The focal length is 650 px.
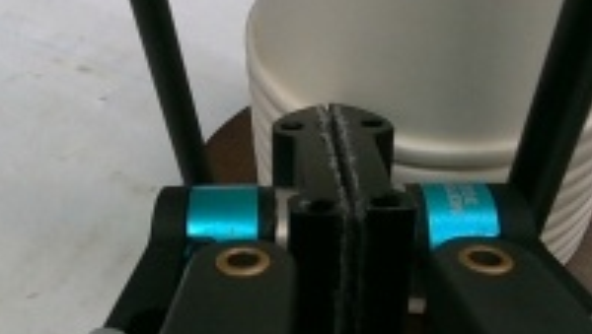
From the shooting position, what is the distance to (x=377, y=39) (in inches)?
3.67

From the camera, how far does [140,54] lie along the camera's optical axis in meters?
0.222

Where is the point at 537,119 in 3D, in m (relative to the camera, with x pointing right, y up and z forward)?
(0.028, 0.006, 0.077)

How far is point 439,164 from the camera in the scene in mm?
101

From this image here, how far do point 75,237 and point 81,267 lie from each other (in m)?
0.010

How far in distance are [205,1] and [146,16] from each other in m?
0.142

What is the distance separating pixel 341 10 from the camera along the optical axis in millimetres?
93

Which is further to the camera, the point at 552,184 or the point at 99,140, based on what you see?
the point at 99,140

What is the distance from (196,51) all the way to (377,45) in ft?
0.453

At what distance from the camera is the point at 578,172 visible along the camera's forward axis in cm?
10.9

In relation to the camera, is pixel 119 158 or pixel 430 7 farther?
pixel 119 158

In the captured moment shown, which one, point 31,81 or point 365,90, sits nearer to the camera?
point 365,90

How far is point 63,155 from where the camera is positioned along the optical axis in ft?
0.609

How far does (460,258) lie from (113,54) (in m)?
0.182

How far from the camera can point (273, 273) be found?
0.063 m

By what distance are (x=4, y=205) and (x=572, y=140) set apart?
14.7 centimetres

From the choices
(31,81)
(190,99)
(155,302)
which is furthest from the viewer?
(31,81)

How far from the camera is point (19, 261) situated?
157mm

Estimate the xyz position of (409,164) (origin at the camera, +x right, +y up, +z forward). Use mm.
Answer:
(17, 0, 100)

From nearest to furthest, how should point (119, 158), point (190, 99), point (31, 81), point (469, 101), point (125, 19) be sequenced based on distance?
1. point (469, 101)
2. point (190, 99)
3. point (119, 158)
4. point (31, 81)
5. point (125, 19)

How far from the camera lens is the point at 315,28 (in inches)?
3.83

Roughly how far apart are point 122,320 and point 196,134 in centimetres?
6.3

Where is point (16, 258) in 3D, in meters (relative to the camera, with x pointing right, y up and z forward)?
(-0.070, -0.023, 0.158)
